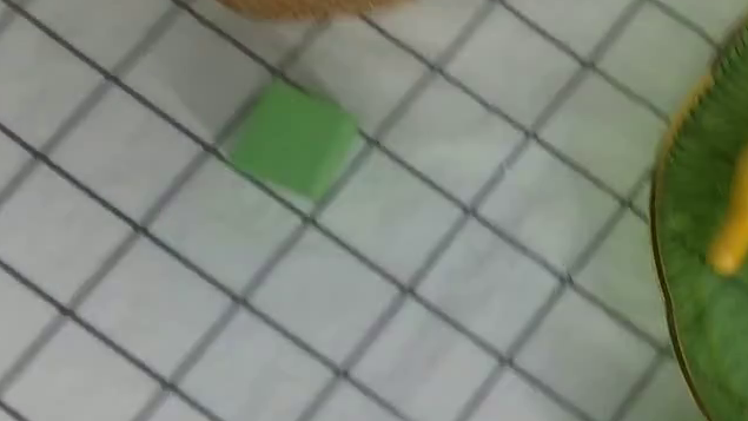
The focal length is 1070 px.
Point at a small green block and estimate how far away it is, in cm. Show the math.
Position in the image: (296, 136)
Edges: (245, 121), (344, 160)
Span in pixels = √((344 − 245)² + (160 − 121)²) = 106 px
True span ≈ 3.8 cm
Depth = focal length × true span / span in pixels = 1070 × 3.8 / 106 = 38.4 cm
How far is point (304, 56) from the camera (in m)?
0.428
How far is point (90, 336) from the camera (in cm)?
40.0
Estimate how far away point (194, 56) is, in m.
0.425
